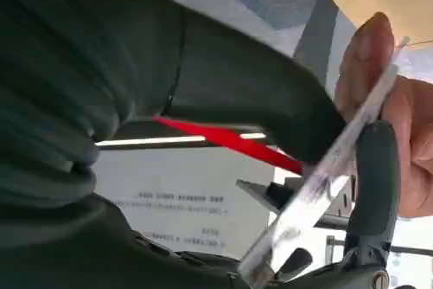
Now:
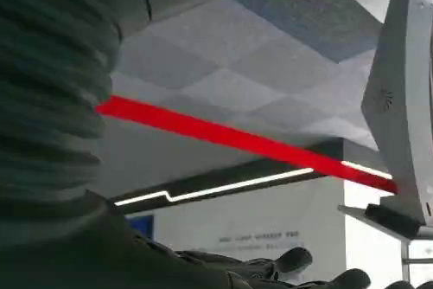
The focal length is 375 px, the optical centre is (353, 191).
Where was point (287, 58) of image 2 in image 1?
[223, 14]
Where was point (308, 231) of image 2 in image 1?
[232, 199]
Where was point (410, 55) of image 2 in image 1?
[338, 36]
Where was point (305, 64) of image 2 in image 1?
[242, 24]
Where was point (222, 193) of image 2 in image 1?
[148, 146]
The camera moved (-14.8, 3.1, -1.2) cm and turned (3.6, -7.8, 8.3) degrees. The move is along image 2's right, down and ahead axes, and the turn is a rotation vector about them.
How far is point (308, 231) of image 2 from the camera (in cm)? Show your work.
Match in image 1: (232, 199)
Lens distortion: small
Without the rotation = (232, 199) rotated by (-3.6, 7.8, -8.3) degrees = (290, 235)
Shift in x = 290 - 308 = -18 px
Pixels from centre = 290 - 353 = -63 px
Depth = (focal length * move right - pixels from centre * move ahead) / shift = (375 * (-14.8) - (-63) * (-1.2)) / (-18) = (-5550 - 75.6) / (-18) = -5625.6 / (-18) = 312.5 cm
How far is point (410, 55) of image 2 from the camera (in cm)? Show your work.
Match in image 1: (338, 36)
Lens distortion: small
Without the rotation = (338, 36) rotated by (-3.6, 7.8, -8.3) degrees = (369, 63)
Shift in x = 369 - 410 = -41 px
Pixels from centre = 369 - 353 = 16 px
Depth = (focal length * move right - pixels from centre * move ahead) / shift = (375 * (-14.8) - 16 * (-1.2)) / (-41) = (-5550 - (-19.2)) / (-41) = -5530.8 / (-41) = 134.9 cm
